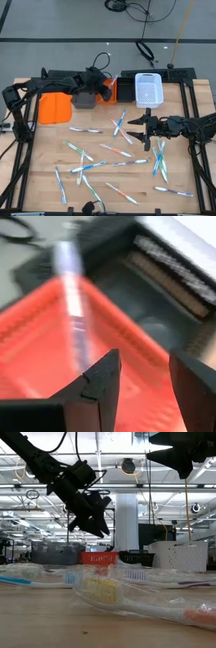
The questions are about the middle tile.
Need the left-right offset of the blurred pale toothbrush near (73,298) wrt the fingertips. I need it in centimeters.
left: 5.3 centimeters
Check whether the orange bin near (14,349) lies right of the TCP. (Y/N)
N
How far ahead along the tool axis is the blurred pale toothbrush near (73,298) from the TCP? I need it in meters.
0.071 meters
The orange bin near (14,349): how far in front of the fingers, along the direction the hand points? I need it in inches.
2.7 inches
